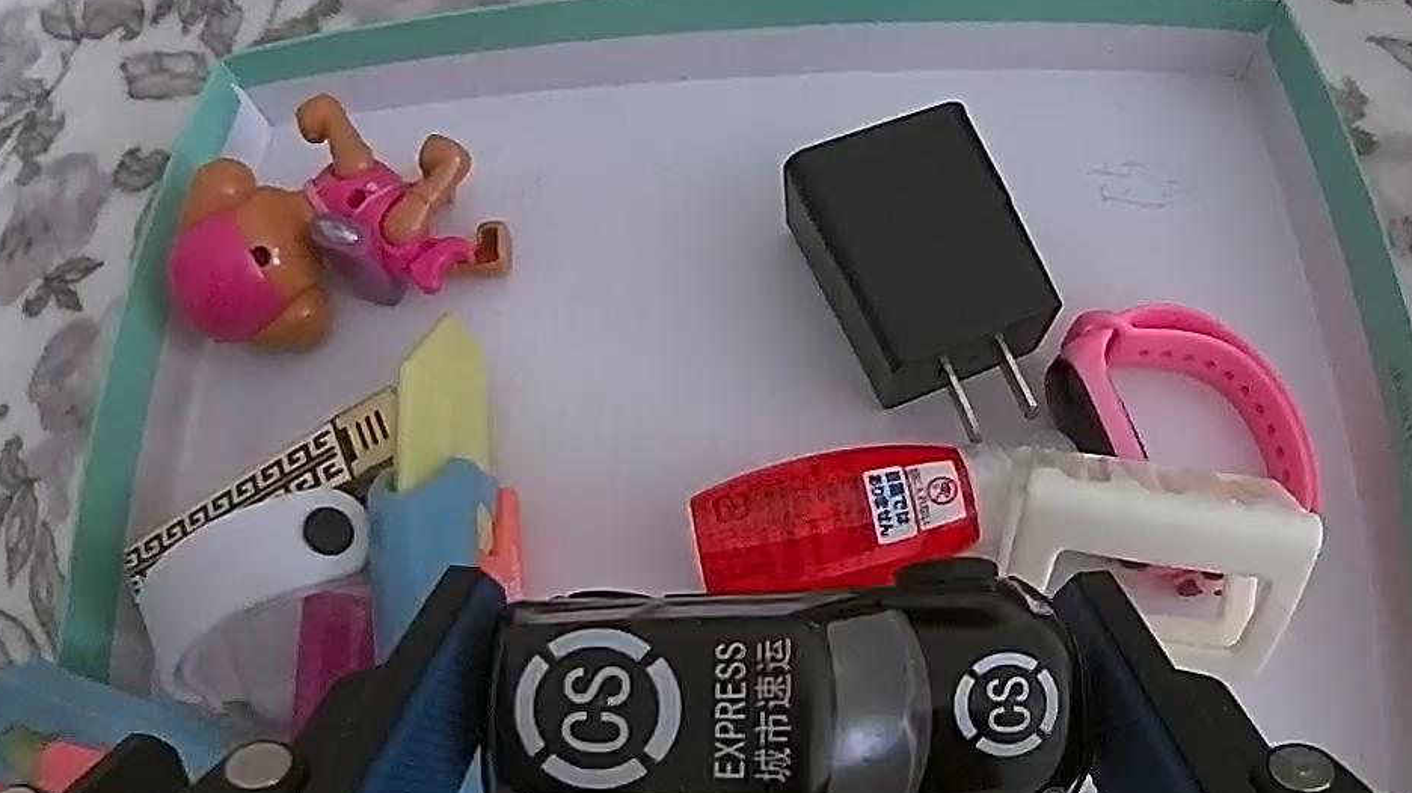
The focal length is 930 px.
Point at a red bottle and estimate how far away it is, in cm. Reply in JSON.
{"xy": [839, 519], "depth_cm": 16.5}
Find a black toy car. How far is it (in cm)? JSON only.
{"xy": [914, 709], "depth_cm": 8.8}
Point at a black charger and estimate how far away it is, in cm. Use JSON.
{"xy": [905, 226], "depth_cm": 18.2}
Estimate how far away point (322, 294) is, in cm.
20.5
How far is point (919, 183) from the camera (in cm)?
18.5
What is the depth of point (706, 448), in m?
0.194
